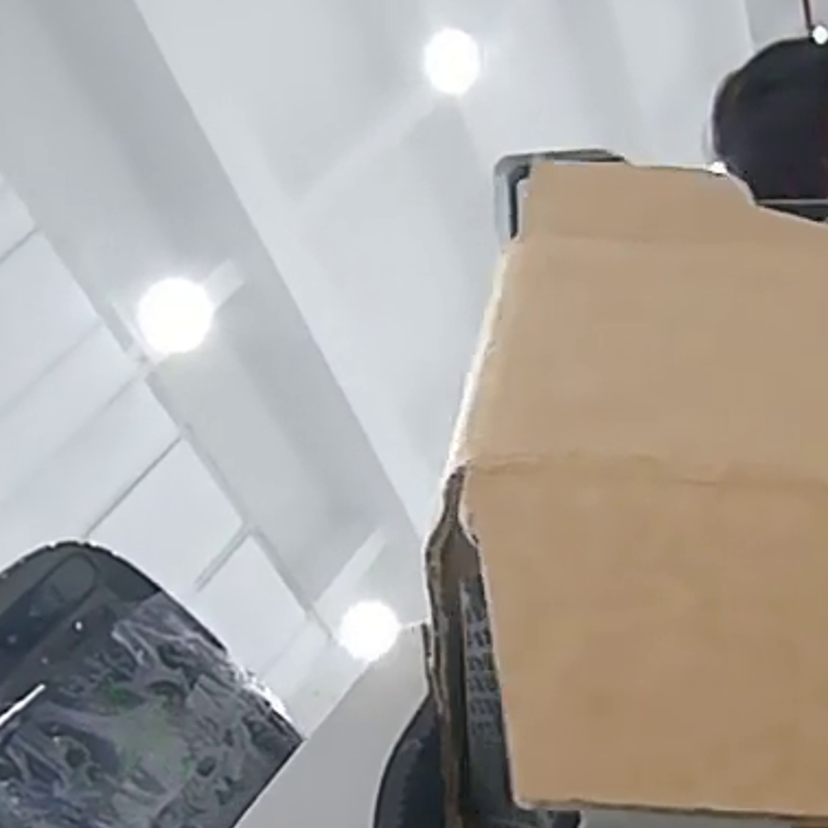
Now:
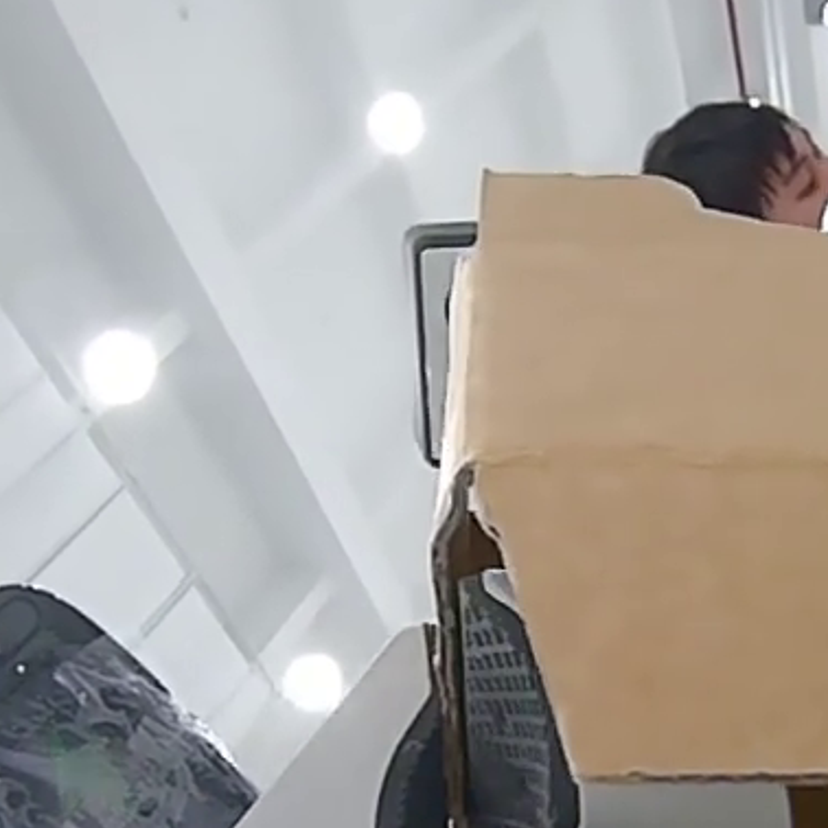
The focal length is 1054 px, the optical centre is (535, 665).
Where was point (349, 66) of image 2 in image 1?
[404, 4]
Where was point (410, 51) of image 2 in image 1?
out of view
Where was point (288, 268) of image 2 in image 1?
[343, 213]
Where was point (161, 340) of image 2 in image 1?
[216, 288]
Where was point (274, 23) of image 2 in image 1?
out of view
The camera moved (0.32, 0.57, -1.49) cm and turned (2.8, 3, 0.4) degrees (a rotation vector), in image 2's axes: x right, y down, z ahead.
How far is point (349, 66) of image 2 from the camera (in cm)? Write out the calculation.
Same point in image 1: (404, 4)
Lens distortion: too large to triangulate
Depth by eye ~ 420.0 cm
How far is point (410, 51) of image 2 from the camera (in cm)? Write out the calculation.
Same point in image 1: out of view, so can't triangulate
Depth by eye ~ 444.8 cm
